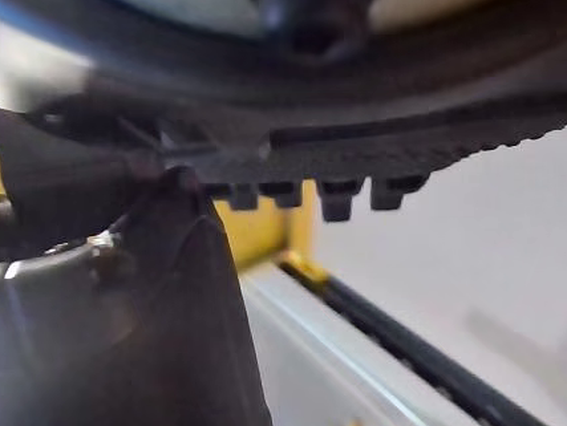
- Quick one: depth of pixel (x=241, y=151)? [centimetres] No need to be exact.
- I'd estimate 8 centimetres.
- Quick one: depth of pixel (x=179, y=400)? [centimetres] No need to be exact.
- I'd estimate 6 centimetres.
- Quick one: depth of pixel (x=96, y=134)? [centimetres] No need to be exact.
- I'd estimate 7 centimetres.
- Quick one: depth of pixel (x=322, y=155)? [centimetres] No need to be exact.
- I'd estimate 8 centimetres.
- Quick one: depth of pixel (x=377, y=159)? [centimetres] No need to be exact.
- I'd estimate 8 centimetres.
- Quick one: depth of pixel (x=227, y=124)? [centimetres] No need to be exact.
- I'd estimate 7 centimetres.
